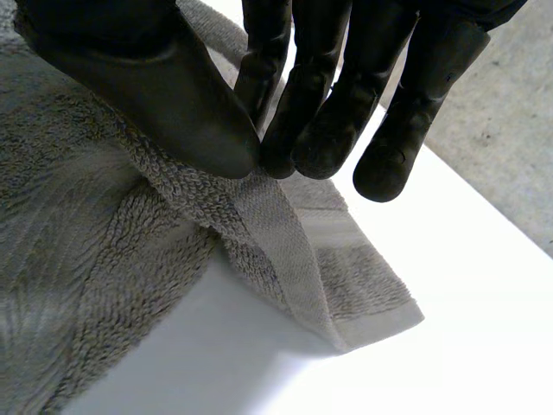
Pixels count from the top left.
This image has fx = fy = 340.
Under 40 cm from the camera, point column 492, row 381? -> Yes
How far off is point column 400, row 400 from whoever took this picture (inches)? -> 7.1 in
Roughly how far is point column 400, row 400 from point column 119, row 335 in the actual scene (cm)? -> 14.7 cm
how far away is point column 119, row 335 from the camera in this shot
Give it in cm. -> 13.7 cm
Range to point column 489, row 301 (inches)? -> 12.3 in
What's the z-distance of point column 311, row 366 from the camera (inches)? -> 6.6 in
